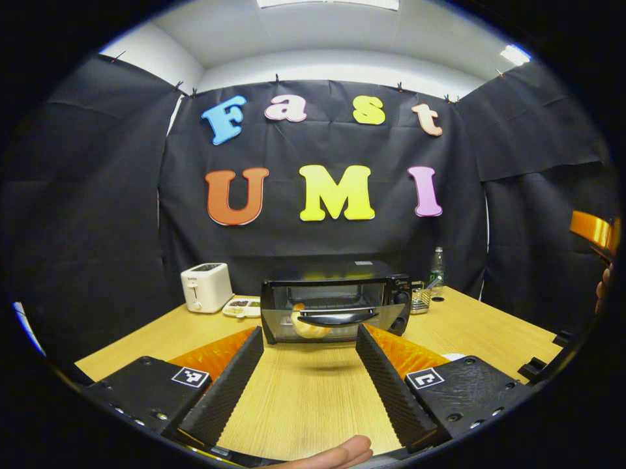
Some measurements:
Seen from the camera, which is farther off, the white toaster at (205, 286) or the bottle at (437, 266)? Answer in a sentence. In this photo, of the white toaster at (205, 286) and the bottle at (437, 266), the more distant one is the bottle.
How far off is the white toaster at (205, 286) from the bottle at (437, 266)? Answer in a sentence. The distance from the bottle at (437, 266) to the white toaster at (205, 286) is 78.4 centimetres.
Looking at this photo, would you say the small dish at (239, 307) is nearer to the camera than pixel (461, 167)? Yes.
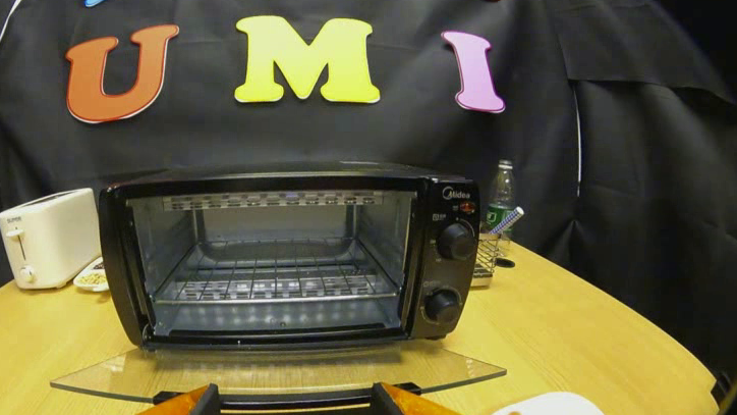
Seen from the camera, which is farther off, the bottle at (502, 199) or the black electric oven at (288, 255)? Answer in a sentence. In this photo, of the bottle at (502, 199) and the black electric oven at (288, 255), the more distant one is the bottle.
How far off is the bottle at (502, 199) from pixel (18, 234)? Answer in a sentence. The distance from pixel (18, 234) to the bottle at (502, 199) is 81.8 centimetres.
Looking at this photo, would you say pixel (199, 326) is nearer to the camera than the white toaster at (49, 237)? Yes.
